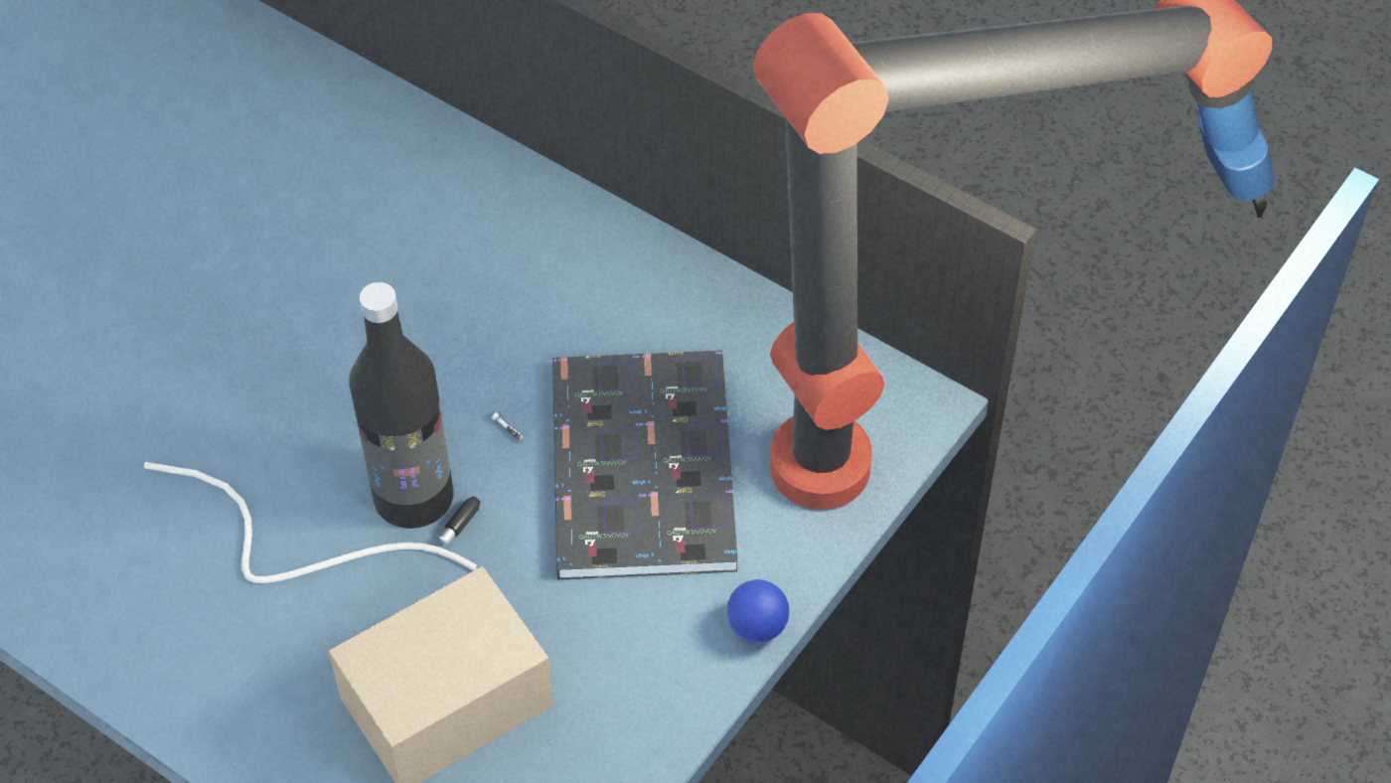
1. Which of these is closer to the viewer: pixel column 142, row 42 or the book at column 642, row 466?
The book at column 642, row 466.
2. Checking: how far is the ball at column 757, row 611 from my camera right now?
6.8ft.
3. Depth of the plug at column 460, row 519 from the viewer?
7.2ft.
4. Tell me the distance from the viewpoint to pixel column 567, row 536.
7.1ft.
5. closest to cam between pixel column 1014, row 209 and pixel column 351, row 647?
Pixel column 351, row 647.
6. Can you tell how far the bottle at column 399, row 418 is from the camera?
6.7ft.
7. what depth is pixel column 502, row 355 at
7.6ft.
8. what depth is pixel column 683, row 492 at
7.2ft.
